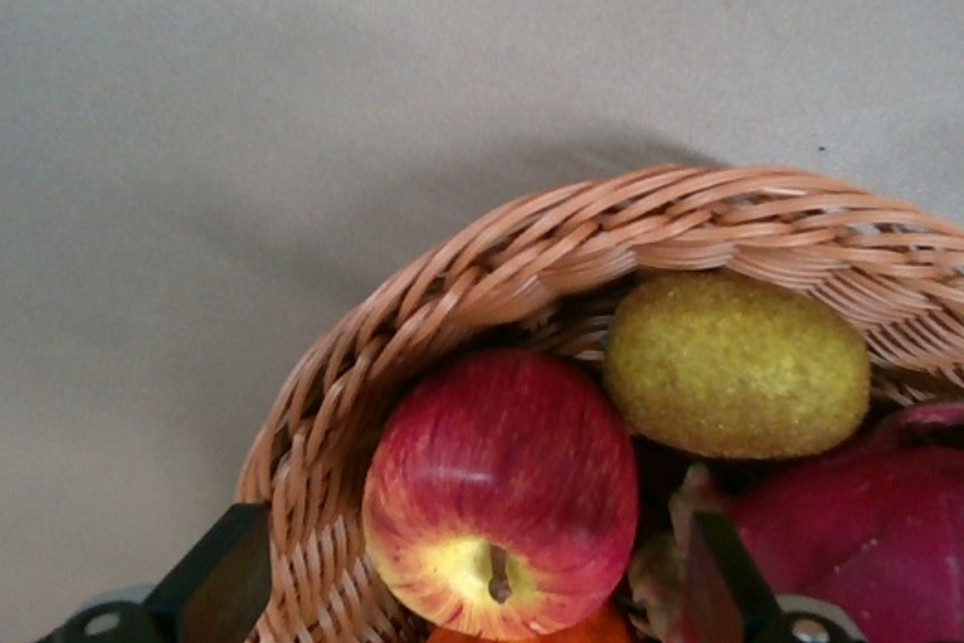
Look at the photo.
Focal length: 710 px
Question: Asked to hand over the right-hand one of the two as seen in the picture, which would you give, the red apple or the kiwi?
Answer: the kiwi

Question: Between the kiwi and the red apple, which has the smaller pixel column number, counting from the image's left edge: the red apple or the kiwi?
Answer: the red apple

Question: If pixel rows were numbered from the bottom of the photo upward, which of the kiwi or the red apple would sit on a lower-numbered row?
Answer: the red apple

